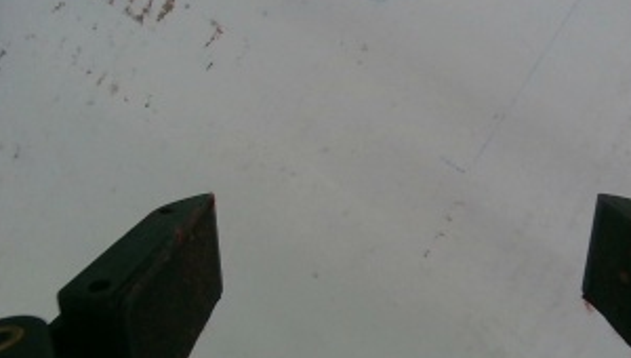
* **straight-line distance the point at (520, 350) to the point at (472, 43) (mm):** 153
* **straight-line distance the point at (68, 333) to the point at (297, 100) (mm):** 189
* **straight-line distance the point at (146, 272) to the point at (526, 66) (mm):** 210
* **sensor-to-point at (68, 333) distance (mm):** 67
* **camera distance the point at (526, 66) minus the point at (146, 272) (mm):** 148
